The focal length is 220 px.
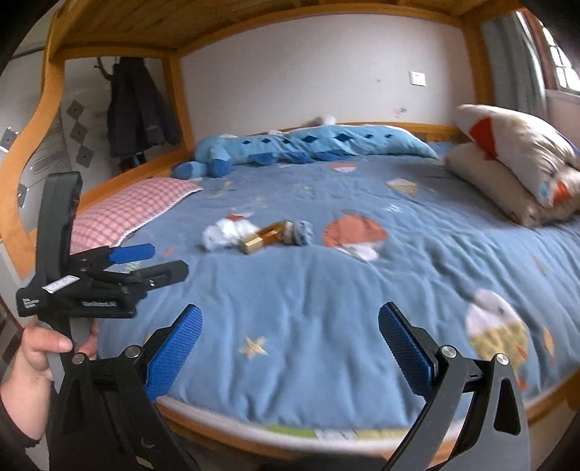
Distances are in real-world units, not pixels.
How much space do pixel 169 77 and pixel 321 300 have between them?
5.488ft

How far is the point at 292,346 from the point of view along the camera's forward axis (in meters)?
0.254

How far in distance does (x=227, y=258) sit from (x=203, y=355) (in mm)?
213

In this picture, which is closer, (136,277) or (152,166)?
(136,277)

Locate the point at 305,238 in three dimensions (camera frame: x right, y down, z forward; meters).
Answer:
(0.032, -0.010, 0.436)

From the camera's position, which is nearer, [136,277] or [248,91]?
[136,277]

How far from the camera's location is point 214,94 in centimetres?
119.1

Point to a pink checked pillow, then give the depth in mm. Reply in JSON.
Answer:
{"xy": [127, 210], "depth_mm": 635}

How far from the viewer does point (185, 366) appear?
0.240m

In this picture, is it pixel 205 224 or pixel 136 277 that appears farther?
pixel 205 224

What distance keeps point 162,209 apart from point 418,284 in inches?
33.89

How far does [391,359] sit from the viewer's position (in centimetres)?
21.1

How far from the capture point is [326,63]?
98.3 centimetres

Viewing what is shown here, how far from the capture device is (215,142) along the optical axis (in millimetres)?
1157

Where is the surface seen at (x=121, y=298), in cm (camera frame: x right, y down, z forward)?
(-10.8, 3.5, 11.0)

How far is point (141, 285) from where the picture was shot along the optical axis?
0.434ft

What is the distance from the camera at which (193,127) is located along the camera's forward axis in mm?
1338

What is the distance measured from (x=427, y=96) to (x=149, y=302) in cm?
160.9
